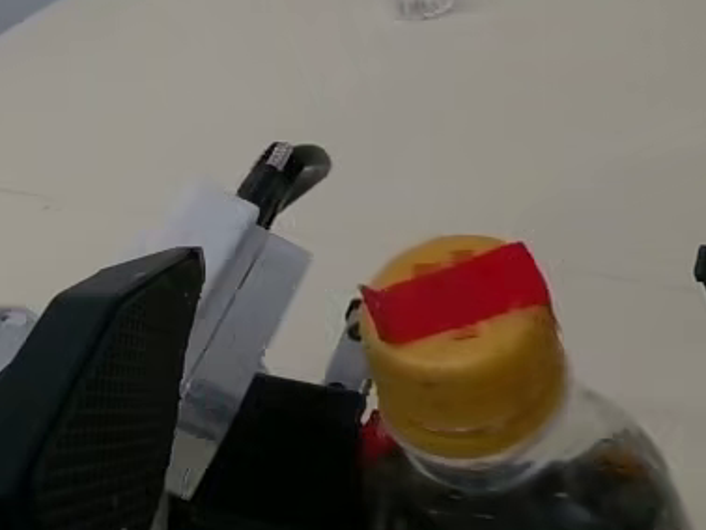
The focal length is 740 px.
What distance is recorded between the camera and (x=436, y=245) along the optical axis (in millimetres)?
112

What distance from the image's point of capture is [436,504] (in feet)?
0.414

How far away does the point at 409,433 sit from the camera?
0.366 ft

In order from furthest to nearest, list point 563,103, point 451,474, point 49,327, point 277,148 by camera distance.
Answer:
point 563,103 → point 277,148 → point 451,474 → point 49,327

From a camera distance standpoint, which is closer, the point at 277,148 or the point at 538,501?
the point at 538,501

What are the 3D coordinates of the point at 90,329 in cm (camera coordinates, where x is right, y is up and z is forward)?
(-2.5, -0.6, 7.2)

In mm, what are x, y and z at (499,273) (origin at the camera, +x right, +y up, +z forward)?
(21, -1, 105)

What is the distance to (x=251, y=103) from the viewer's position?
1.820ft

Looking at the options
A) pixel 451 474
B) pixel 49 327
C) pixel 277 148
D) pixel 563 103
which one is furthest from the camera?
pixel 563 103

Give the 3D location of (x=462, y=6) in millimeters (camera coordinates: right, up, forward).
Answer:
(92, 217, 600)

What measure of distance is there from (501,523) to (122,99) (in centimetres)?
55.7

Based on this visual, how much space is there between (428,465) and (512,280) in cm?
3.5

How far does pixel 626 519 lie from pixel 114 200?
1.410 feet

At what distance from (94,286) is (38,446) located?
23mm

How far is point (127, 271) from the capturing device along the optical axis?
0.087 metres

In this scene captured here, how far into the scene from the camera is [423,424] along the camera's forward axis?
10.8 cm

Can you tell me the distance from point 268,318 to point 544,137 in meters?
0.338

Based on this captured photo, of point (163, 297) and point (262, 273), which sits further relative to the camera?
point (262, 273)

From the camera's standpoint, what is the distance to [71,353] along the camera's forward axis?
0.070 m

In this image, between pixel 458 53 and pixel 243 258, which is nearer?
pixel 243 258

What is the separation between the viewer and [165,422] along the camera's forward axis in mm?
87

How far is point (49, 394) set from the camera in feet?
0.215

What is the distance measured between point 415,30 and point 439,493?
516mm
